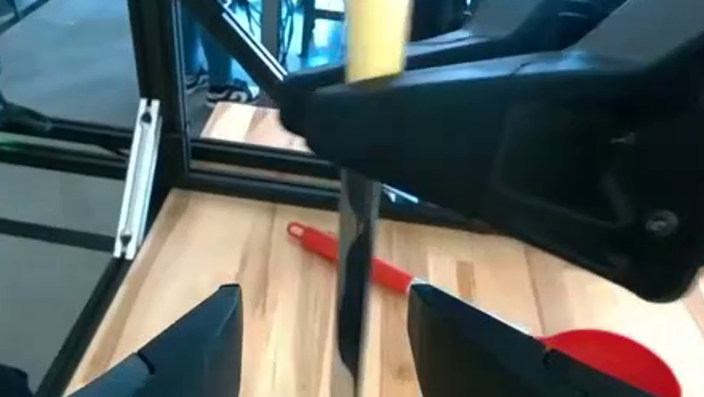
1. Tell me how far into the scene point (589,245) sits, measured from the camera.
Approx. 112 mm.
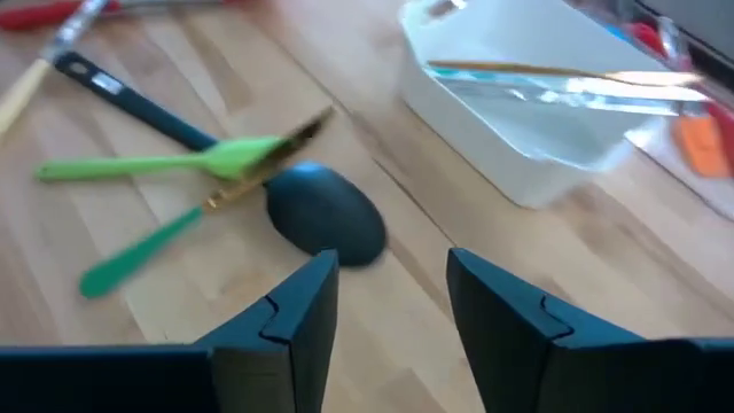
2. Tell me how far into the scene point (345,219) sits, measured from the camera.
Approx. 288 mm.
